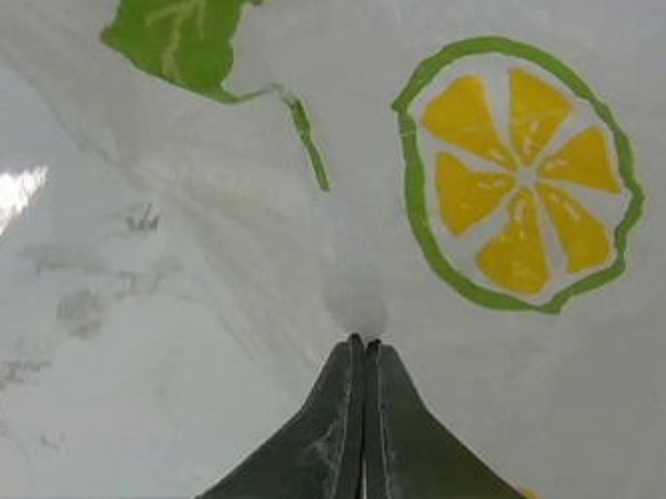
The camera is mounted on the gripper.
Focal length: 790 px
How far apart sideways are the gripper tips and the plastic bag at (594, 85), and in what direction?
right by 6 centimeters
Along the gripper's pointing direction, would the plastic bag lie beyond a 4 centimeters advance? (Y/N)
Y
